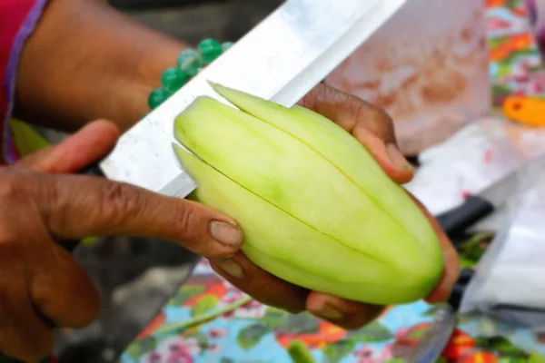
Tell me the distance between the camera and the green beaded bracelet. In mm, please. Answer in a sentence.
The depth is 474mm.

